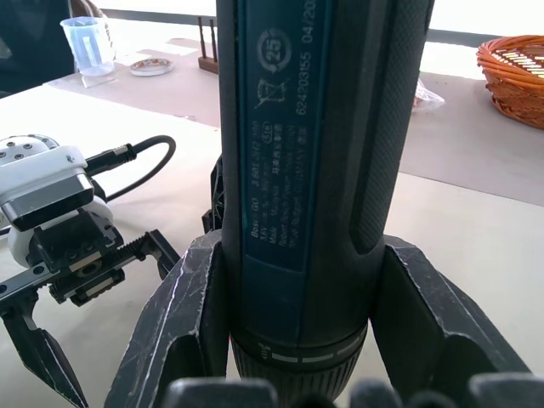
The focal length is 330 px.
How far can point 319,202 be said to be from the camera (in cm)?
6.0

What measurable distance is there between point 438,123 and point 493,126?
0.075 metres

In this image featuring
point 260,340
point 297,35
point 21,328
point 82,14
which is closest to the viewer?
point 297,35

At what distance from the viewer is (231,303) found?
0.080 metres

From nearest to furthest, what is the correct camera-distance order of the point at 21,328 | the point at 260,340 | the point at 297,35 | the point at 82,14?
the point at 297,35 → the point at 260,340 → the point at 21,328 → the point at 82,14

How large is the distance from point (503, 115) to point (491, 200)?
23.2 cm

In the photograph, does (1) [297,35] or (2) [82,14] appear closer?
(1) [297,35]

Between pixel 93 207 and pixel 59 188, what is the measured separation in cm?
3.8

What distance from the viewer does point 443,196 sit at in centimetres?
34.0

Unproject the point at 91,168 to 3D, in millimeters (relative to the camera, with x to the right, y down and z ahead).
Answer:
(-109, -21, 200)

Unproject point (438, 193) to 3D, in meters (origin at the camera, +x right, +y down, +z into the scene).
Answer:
(0.173, -0.011, 0.344)

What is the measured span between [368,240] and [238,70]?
4.0 cm

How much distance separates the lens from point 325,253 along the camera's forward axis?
0.210 ft

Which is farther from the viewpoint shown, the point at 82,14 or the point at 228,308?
the point at 82,14

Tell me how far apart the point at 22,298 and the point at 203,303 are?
178mm

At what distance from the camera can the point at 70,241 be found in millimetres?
195

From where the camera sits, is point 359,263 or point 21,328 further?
point 21,328

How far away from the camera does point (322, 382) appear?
0.265 feet

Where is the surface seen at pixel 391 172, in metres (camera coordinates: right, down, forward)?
(0.022, -0.006, 0.063)

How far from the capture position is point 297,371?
78 mm

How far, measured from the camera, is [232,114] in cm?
6.1

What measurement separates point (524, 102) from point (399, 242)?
490 millimetres

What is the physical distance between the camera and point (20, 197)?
16.2 centimetres
